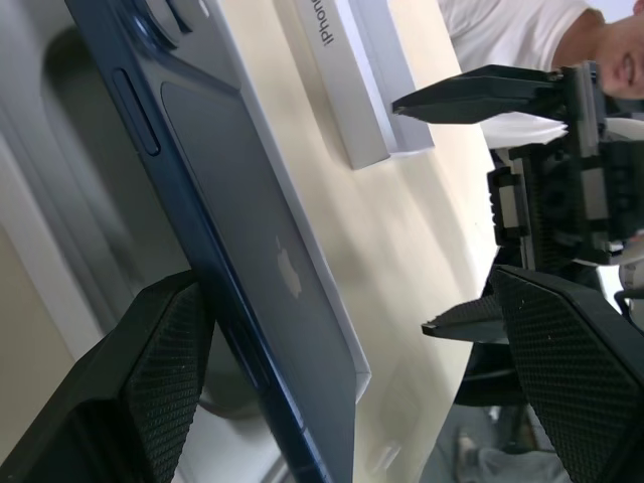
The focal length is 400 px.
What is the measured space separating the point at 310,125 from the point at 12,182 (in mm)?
153

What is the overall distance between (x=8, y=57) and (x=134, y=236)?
0.05m

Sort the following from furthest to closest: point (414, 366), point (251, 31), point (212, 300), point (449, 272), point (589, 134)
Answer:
1. point (449, 272)
2. point (414, 366)
3. point (251, 31)
4. point (589, 134)
5. point (212, 300)

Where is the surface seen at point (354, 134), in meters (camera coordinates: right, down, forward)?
(0.019, -0.067, 0.241)

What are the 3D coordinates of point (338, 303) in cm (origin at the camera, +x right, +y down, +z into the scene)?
(0.7, 2.7, 17.9)

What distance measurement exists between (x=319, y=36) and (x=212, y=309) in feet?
0.66

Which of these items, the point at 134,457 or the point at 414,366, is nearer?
the point at 134,457

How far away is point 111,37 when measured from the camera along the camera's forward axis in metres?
0.07

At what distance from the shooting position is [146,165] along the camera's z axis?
76 mm

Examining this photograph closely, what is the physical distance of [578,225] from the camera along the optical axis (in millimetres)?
158

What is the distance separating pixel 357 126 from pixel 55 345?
19.5cm

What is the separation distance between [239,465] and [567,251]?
151 millimetres

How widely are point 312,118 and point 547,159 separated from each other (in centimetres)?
12.1

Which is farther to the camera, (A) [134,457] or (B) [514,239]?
(B) [514,239]

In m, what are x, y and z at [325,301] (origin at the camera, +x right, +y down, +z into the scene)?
(0.001, 0.025, 0.175)

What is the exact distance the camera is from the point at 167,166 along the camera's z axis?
0.246 feet

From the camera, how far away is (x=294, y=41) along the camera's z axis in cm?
22.3

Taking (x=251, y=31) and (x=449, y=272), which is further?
(x=449, y=272)

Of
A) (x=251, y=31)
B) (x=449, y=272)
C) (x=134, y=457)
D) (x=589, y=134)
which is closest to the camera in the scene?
(x=134, y=457)

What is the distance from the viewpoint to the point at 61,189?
0.10 m

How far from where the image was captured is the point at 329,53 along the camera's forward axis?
0.761 ft

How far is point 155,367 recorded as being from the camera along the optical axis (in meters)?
0.06

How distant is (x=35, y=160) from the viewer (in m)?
0.10
